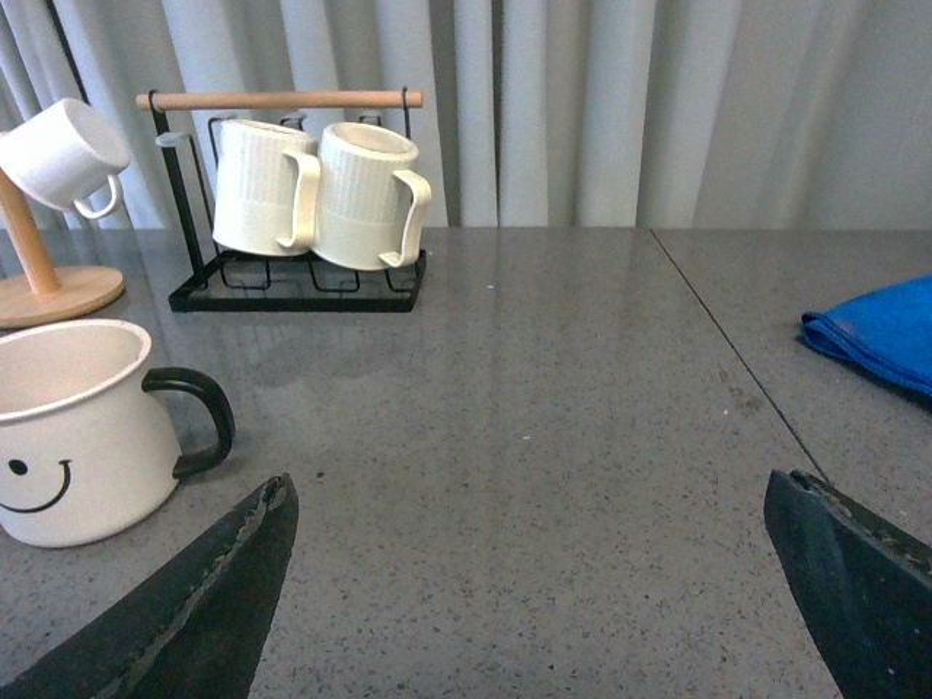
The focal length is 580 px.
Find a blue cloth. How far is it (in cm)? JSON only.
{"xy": [881, 335], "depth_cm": 42.9}
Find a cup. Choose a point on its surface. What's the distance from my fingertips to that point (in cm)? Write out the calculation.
Where the fingertips would meet: pixel (512, 486), depth ~ 10.0 cm
Cup: pixel (80, 428), depth ~ 26.2 cm
Ahead = object depth - fingertip depth = 26.2 - 10.0 = 16.2 cm
Right of the fingertips ~ -18.4 cm
Down from the fingertips ~ 1.0 cm
Total distance = sqrt(ahead**2 + right**2 + down**2) = sqrt(16.2**2 + (-18.4)**2 + 1.0**2) = 24.5 cm
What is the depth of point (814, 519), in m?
0.086
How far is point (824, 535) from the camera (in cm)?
8.4
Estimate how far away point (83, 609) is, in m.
0.262
